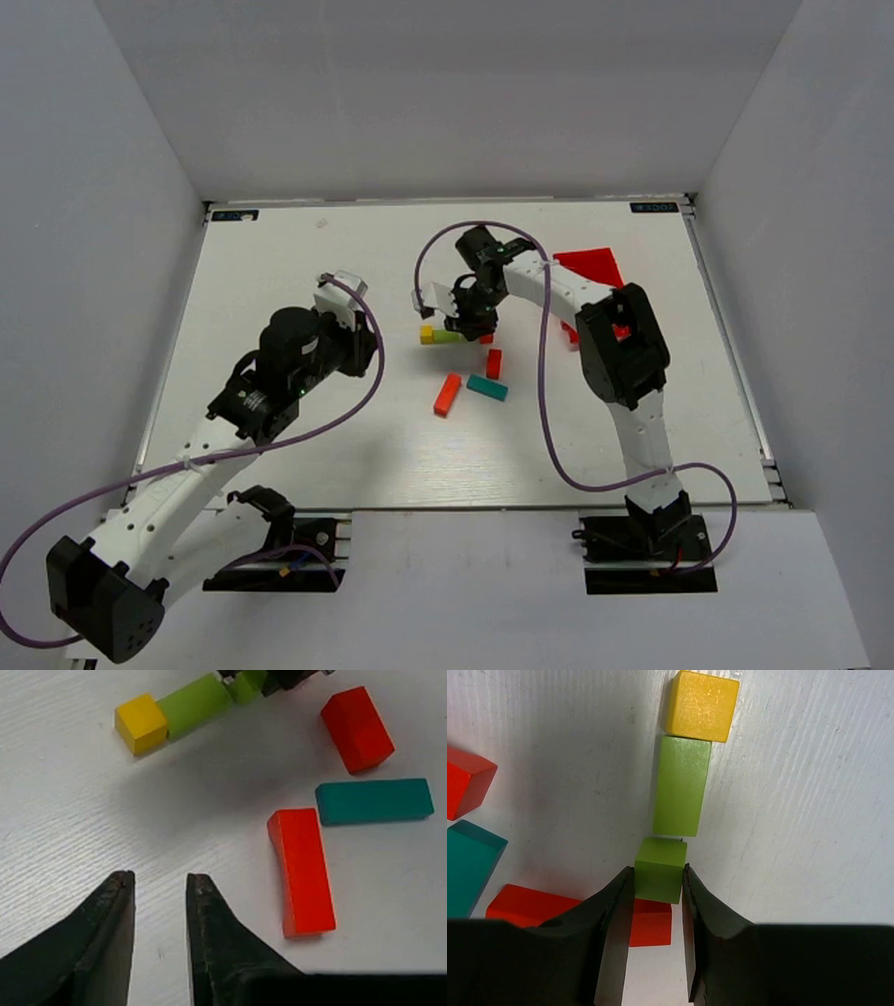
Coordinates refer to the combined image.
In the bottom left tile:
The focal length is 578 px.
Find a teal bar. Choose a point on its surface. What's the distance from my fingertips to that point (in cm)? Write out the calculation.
Where the fingertips would meet: pixel (158, 885), depth ≈ 14.9 cm
Teal bar: pixel (374, 801), depth ≈ 37.6 cm
Ahead = object depth − fingertip depth = 37.6 − 14.9 = 22.7 cm
Right of the fingertips ≈ 13.3 cm
Down from the fingertips ≈ -2.9 cm
Straight-line distance = √(ahead² + right² + down²) = √(22.7² + 13.3² + (-2.9)²) = 26.5 cm
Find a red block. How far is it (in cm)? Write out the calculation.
Position in the image: (355, 727)
Edges: (337, 694), (376, 767)
Apparent size = √((376 − 337)² + (767 − 694)²) = 83 px
Actual size ≈ 5.5 cm
Distance = focal length × actual size / apparent size = 578 × 5.5 / 83 = 38.3 cm
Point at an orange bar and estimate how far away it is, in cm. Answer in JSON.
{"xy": [304, 871], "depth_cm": 34.3}
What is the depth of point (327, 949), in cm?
35.5
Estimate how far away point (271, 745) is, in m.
0.39
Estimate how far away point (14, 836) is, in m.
0.35
